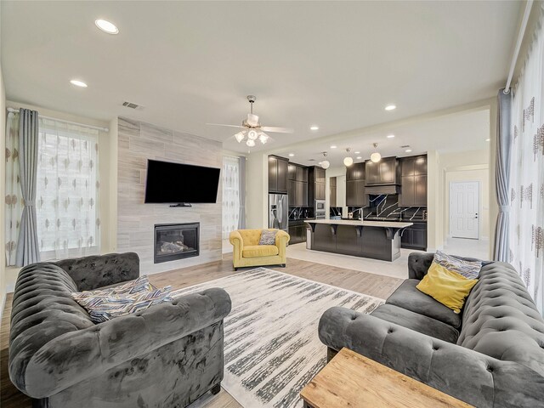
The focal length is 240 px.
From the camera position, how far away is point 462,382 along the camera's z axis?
888mm

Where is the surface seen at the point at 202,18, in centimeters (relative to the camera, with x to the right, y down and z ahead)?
(-57, -152, 193)

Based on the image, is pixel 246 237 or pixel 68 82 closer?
pixel 68 82

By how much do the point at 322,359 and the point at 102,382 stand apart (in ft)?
5.23

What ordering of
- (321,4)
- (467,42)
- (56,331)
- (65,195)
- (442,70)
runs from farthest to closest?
1. (65,195)
2. (442,70)
3. (467,42)
4. (321,4)
5. (56,331)

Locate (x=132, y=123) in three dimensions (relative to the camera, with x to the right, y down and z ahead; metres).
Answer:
(-2.57, -1.48, 4.32)

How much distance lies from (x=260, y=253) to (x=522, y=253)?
12.2 ft

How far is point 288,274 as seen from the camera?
4367 mm

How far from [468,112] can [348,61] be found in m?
2.45

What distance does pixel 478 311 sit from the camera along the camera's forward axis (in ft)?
4.59

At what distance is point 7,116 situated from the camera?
3477 millimetres

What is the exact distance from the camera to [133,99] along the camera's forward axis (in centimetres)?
343

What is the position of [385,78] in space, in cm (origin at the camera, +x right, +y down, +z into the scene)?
(137, -151, 283)

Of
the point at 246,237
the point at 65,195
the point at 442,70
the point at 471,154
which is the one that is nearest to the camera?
the point at 442,70

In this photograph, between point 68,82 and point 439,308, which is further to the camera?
point 68,82

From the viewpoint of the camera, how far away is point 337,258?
5.76 m

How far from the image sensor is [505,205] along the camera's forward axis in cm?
301

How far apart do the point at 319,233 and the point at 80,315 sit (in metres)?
5.96

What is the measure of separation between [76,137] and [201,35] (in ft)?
11.2

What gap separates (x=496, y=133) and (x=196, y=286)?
4808 millimetres

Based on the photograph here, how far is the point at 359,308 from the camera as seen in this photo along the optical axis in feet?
9.65

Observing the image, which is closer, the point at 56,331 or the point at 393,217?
the point at 56,331

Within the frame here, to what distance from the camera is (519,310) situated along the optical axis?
3.96 ft
